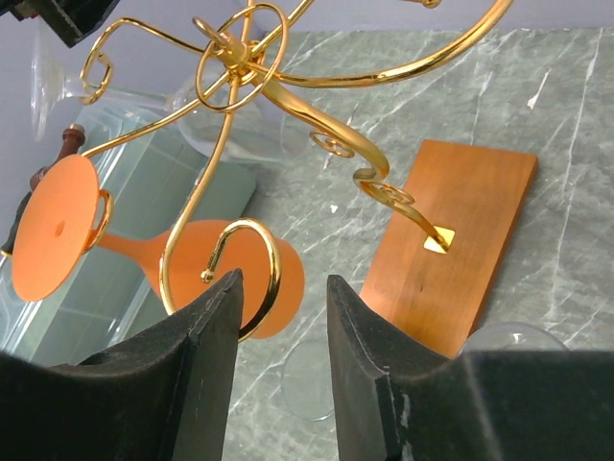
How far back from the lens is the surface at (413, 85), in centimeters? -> 53.5 centimeters
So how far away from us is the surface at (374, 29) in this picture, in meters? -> 0.609 meters
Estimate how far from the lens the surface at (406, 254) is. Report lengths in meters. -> 0.444 meters
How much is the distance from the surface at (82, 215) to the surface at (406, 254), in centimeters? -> 32.9 centimeters
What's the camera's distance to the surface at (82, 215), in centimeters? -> 19.5 centimeters
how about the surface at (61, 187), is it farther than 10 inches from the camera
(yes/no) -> no
